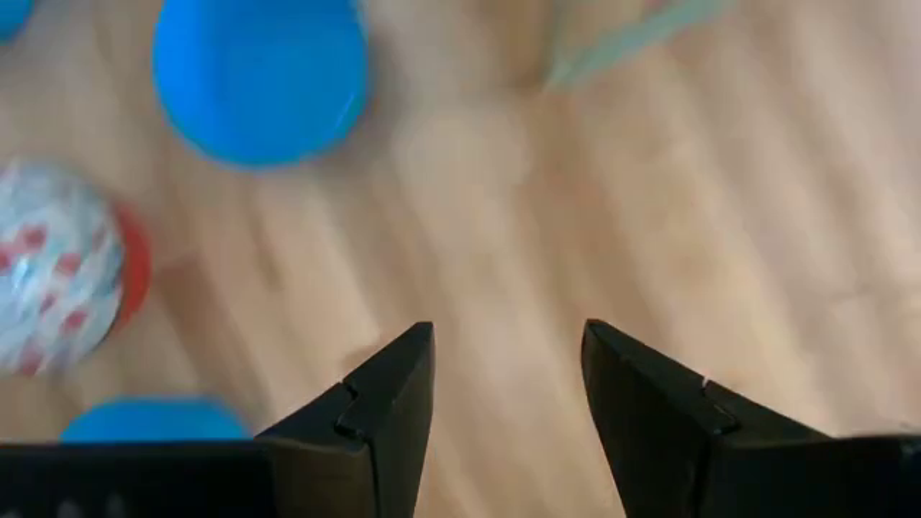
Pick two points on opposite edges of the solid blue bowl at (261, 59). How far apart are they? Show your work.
Real size ≈ 11.7 cm
Edge pixels: (156, 84), (366, 84)
Size in the image = 366 - 156 = 210 px
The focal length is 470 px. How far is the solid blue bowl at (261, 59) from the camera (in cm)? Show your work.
Depth = focal length × real size / size in the image = 470 × 11.7 / 210 = 26.2 cm
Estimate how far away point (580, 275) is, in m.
0.279
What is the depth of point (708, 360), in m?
0.272
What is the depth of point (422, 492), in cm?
29.8
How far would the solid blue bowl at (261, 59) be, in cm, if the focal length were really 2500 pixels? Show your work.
Depth = focal length × real size / size in the image = 2500 × 11.7 / 210 = 139.3 cm
